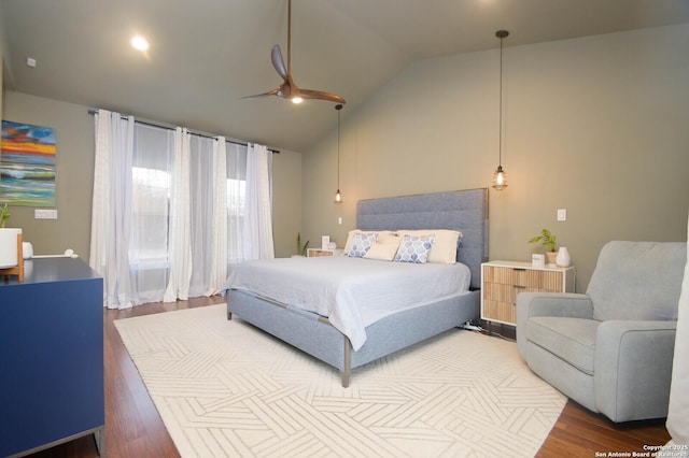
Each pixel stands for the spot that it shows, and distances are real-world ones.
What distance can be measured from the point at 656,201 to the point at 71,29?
228 inches

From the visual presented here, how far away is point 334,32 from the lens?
12.2 feet

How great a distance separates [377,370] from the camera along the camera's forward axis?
255 centimetres

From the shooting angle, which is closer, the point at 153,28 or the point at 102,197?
the point at 153,28

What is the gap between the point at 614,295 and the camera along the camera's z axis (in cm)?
239

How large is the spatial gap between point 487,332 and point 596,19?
127 inches

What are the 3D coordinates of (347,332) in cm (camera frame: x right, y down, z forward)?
(2, 73, 223)

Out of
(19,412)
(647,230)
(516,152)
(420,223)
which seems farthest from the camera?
(420,223)

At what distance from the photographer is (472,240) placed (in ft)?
12.7

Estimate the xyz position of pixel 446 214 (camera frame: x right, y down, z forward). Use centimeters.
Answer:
(133, -19, 413)

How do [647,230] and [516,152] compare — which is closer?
[647,230]

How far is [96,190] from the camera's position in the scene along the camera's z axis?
13.6 feet

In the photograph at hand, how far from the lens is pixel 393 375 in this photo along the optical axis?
8.04 ft

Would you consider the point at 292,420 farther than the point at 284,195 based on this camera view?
No

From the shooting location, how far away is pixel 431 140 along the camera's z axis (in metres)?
4.42

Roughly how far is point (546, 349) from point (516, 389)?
35 cm

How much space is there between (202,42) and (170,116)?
1.56 metres

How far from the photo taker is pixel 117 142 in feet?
14.2

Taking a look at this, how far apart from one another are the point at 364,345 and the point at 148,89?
4144 millimetres

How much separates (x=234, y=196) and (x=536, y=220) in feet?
15.0

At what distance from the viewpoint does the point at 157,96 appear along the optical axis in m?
4.20

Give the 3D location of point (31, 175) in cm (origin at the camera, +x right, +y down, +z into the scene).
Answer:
(-378, -64, 381)

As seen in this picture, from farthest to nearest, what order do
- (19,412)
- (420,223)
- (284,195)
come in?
(284,195)
(420,223)
(19,412)
